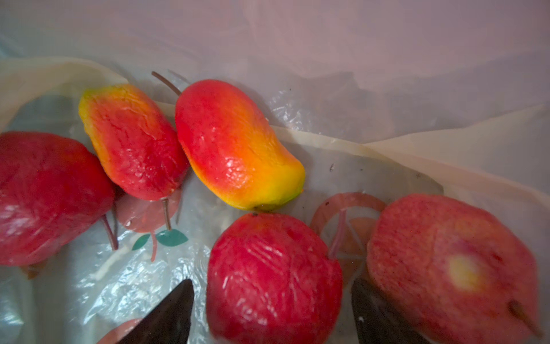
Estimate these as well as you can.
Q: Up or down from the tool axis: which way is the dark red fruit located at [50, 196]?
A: up
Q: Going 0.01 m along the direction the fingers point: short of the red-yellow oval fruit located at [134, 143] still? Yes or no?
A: yes
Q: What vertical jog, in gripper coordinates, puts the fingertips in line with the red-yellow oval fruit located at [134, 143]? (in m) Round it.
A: up: 0.06 m
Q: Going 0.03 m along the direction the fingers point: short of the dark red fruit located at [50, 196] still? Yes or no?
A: no
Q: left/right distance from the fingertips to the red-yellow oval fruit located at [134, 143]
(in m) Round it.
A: left: 0.07 m
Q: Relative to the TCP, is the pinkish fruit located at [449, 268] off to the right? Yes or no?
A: yes
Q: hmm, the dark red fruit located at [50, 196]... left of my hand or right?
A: left
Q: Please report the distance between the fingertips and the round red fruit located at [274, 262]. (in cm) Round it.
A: approximately 3 cm
